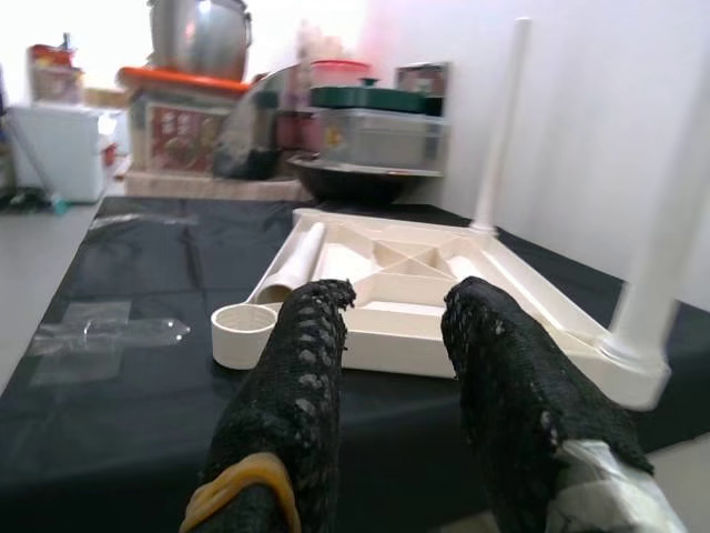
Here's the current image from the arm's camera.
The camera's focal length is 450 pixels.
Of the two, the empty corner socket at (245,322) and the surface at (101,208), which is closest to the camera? That would be the empty corner socket at (245,322).
